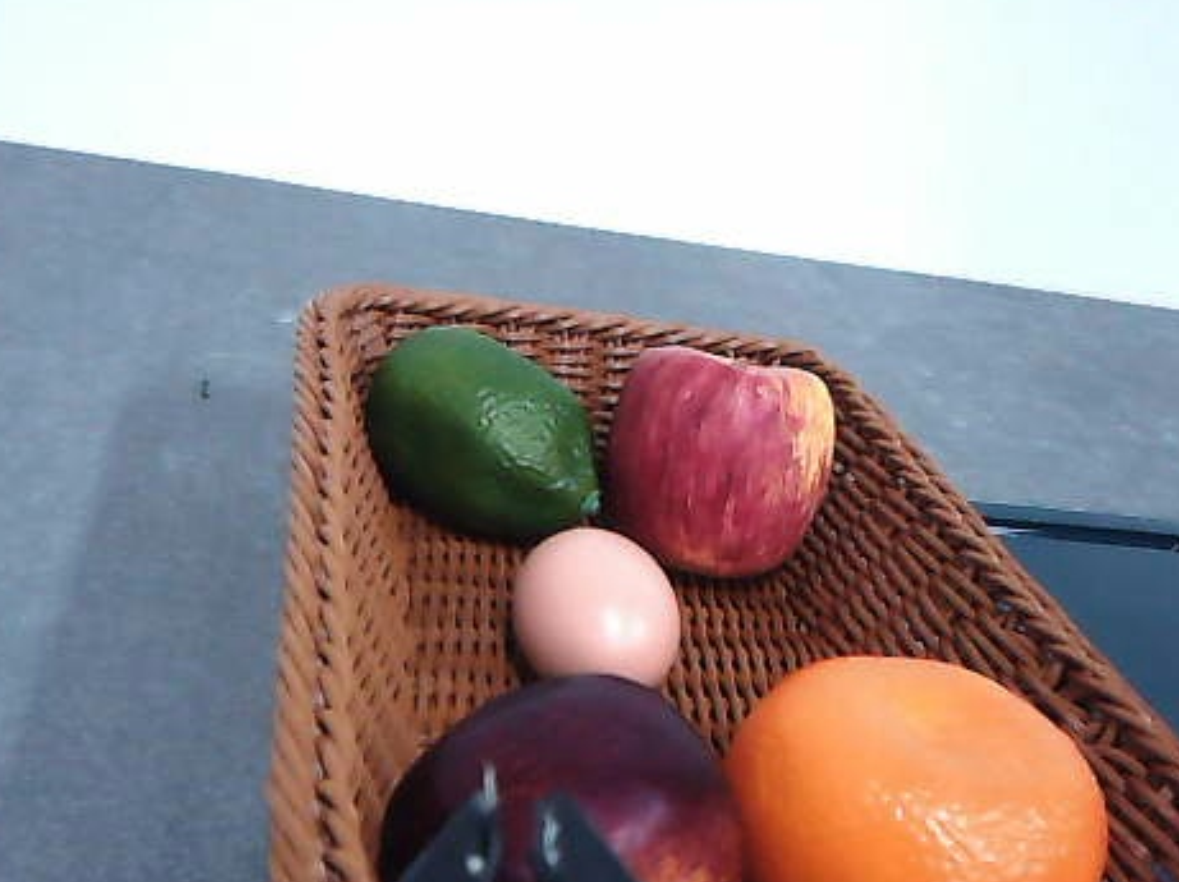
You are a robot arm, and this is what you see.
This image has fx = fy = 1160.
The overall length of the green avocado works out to 0.08m.
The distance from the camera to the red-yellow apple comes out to 0.34m.
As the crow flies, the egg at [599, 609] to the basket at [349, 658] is 0.08m.
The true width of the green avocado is 0.06m.
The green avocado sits 0.35m from the camera.
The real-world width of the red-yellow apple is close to 0.07m.
